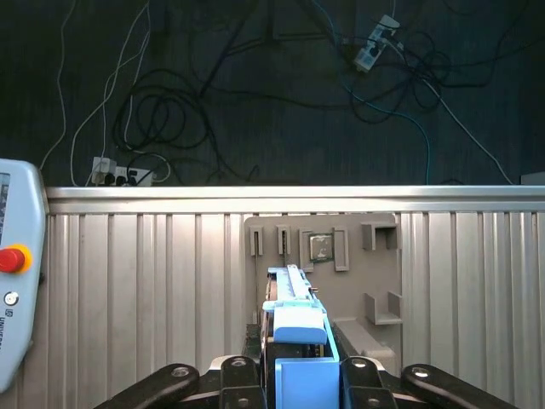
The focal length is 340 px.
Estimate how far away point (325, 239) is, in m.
0.451
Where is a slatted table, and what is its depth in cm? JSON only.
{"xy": [137, 290], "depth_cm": 45.8}
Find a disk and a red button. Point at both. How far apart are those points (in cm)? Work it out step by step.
Disk: at (294, 311), depth ≈ 13.1 cm
Red button: at (13, 256), depth ≈ 40.2 cm
Offset in the image plane ≈ 32.2 cm
Depth offset = 40.2 - 13.1 = 27.1 cm
Distance = √(offset in the image plane² + depth offset²) = √(32.2² + 27.1²) = 42.1 cm
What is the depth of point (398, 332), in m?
0.458
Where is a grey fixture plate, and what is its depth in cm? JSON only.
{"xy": [341, 256], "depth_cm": 44.9}
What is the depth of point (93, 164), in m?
1.266
